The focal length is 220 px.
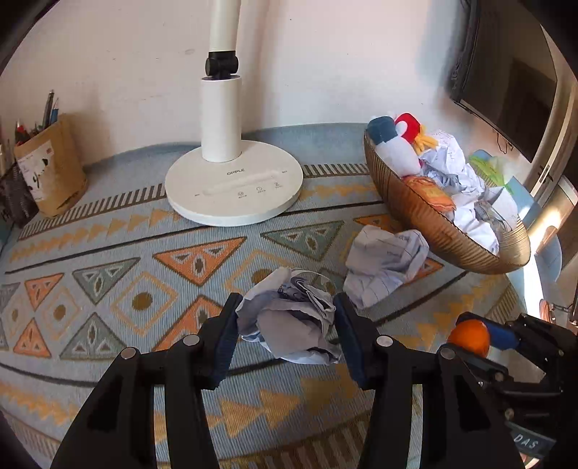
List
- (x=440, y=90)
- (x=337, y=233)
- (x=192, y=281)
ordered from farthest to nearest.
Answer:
(x=440, y=90) → (x=337, y=233) → (x=192, y=281)

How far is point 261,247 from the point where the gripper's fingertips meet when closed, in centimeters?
7.1

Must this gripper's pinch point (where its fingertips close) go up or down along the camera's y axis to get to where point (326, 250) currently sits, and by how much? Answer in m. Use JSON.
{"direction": "up", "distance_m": 0.026}

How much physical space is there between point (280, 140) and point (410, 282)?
0.269 m

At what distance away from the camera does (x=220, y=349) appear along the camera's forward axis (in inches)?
3.07

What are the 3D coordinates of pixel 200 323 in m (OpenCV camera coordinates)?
(-0.061, 0.059, 0.141)

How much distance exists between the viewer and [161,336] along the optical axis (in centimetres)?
12.9

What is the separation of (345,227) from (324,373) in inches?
5.59

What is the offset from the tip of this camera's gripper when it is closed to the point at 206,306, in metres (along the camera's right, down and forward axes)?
(-0.059, 0.014, 0.020)

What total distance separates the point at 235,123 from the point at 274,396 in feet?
0.849

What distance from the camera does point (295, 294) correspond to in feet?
0.319

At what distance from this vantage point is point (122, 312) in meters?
0.133

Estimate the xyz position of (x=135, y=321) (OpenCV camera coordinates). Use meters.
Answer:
(-0.114, 0.061, 0.131)

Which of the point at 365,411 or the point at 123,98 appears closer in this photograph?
the point at 365,411

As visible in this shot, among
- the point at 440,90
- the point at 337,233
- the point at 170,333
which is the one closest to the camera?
the point at 170,333

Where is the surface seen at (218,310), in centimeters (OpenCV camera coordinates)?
(-4.9, 5.0, 15.0)

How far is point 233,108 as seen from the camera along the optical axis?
20.3cm

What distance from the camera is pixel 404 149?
0.682ft

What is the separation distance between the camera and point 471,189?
0.661 feet

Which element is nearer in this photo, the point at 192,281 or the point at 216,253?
the point at 192,281

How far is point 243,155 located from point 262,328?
0.742 feet

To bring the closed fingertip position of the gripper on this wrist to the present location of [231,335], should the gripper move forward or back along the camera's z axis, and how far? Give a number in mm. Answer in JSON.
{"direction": "back", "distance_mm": 38}

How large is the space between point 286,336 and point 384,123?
0.241 m

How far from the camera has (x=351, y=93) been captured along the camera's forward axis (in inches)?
11.77

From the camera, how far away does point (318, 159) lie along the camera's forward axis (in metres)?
0.306

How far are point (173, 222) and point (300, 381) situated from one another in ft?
0.589
